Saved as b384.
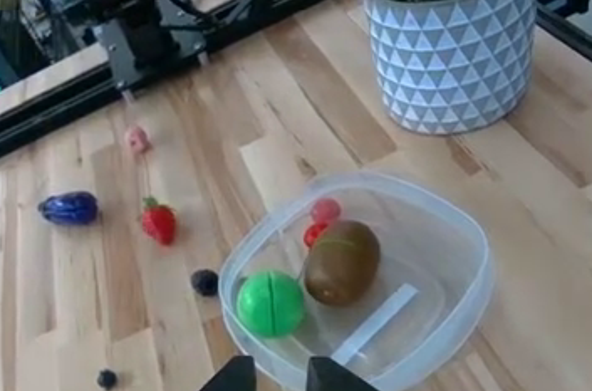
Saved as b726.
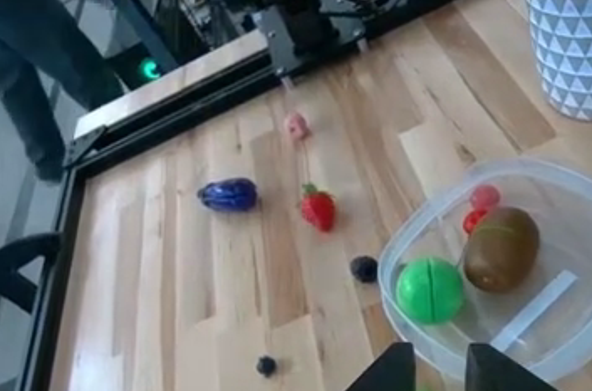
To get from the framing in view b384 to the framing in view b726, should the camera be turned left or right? left
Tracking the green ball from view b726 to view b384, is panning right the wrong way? yes
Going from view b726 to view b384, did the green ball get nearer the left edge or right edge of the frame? left edge
